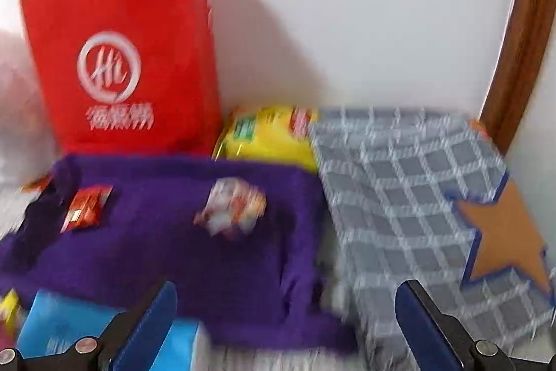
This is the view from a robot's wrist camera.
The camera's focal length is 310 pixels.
Q: To push the red paper bag near (x=124, y=56) off the farther of the photo's left and right edges, which side of it do I poke, left or right?
A: Left.
Q: From the camera's view, is it untrue that the small red snack packet near (x=86, y=207) is not to the left of the panda-print snack packet near (x=232, y=206)?
A: Yes.
Q: Suppose the small red snack packet near (x=86, y=207) leans over sideways onto the panda-print snack packet near (x=232, y=206). Which side of the small red snack packet near (x=86, y=207) should be propped, right or left, camera's view?
A: Right.
Q: Should the camera pan right to bring the purple towel near (x=159, y=254) to the centre of the shot?
A: No.
